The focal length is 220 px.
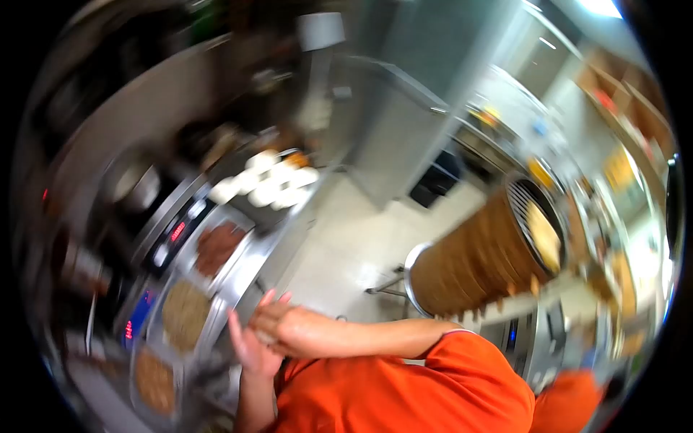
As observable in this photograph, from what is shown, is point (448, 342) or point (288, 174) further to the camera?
point (288, 174)

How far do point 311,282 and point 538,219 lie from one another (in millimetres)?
1362

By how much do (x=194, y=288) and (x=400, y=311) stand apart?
1313 mm

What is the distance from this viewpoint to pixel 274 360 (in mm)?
317

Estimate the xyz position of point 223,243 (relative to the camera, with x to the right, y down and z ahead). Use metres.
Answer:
(-0.422, 0.117, 0.685)

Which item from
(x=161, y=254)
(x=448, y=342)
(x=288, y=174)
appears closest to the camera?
(x=448, y=342)

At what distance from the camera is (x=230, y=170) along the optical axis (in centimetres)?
84.2

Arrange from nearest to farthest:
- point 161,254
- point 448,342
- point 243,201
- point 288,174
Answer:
1. point 448,342
2. point 161,254
3. point 243,201
4. point 288,174

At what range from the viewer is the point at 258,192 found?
0.794 metres

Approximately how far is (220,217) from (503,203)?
98.1 cm

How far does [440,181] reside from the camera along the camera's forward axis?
5.946ft

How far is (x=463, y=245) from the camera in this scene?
2.523 ft

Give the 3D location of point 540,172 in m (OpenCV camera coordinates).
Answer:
(2.113, -0.413, 1.681)

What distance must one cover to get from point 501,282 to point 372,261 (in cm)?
113.4

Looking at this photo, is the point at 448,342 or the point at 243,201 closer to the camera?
the point at 448,342

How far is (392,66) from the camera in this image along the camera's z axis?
3.678ft

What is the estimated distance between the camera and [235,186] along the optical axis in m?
0.791

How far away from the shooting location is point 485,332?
136.5 cm

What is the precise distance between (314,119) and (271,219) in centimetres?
43.9

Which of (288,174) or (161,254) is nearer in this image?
(161,254)

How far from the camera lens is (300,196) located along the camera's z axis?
834 millimetres

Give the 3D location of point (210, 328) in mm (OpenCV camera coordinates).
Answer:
(-448, 395, 562)

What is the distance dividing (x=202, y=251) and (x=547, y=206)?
1412 millimetres
